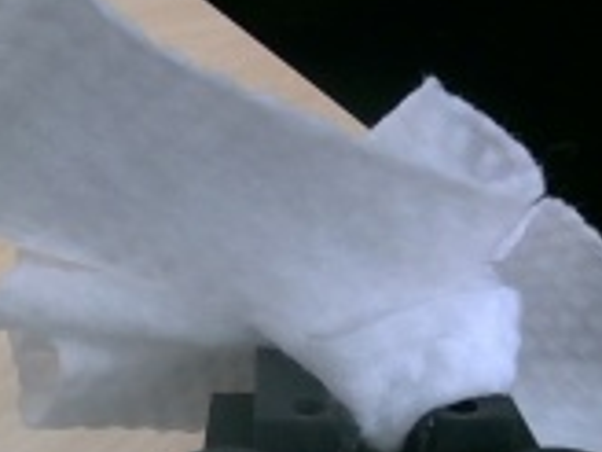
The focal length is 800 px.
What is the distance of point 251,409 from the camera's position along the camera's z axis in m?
0.089

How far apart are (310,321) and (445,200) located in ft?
0.070

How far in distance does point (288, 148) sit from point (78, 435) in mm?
210

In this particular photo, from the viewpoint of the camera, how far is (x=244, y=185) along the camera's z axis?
96mm

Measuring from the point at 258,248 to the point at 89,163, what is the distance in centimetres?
2.2

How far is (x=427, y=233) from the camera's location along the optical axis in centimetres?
9.6

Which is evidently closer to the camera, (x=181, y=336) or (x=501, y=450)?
(x=501, y=450)

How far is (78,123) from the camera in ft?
0.309

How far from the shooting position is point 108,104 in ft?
0.309

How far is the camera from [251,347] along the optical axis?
0.331ft

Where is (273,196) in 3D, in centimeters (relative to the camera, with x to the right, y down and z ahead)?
(-0.3, -0.3, 9.6)

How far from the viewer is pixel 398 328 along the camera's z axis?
0.091m

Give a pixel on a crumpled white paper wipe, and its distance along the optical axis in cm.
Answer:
(233, 207), 9.6 cm

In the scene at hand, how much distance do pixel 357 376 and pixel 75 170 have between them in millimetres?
41

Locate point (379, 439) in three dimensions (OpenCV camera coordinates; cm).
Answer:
(0.9, 2.3, 8.6)

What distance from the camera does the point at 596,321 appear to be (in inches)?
5.00
